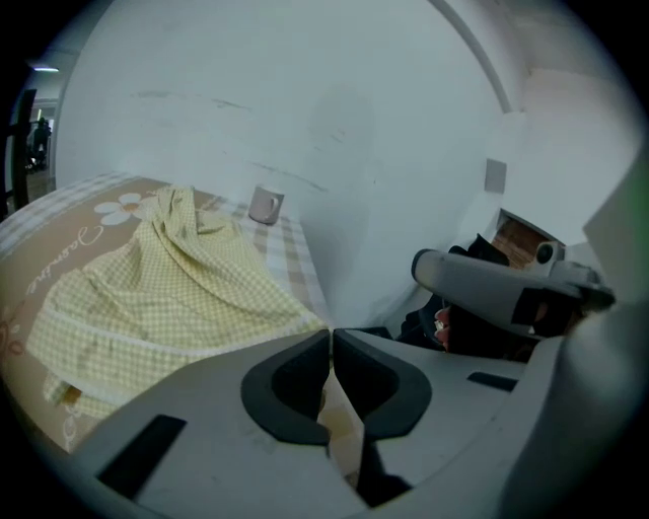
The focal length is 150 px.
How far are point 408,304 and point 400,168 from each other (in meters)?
1.043

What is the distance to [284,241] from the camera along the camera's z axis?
0.364 metres

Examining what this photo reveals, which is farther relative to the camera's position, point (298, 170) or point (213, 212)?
point (298, 170)

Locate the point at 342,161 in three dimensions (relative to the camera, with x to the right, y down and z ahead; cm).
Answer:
(5.2, -33.3, 47.5)

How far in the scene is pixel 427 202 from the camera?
0.668 m

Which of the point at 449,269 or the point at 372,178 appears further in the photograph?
the point at 372,178

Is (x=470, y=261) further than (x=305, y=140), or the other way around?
(x=305, y=140)

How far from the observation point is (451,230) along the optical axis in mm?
849

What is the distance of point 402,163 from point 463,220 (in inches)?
28.56

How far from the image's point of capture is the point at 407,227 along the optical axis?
0.720 m

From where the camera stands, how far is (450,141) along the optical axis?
50.6 cm

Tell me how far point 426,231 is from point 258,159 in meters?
0.880

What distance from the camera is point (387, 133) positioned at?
1.470 ft

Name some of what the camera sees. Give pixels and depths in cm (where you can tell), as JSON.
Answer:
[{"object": "cup", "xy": [266, 205], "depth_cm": 37.1}, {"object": "white wall", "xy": [303, 91]}]

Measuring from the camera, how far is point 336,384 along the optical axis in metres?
0.142

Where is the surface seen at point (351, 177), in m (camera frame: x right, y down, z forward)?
(0.088, -0.292, 0.515)

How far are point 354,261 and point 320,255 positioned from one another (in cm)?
17.8

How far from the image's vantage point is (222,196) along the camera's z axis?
42.4cm
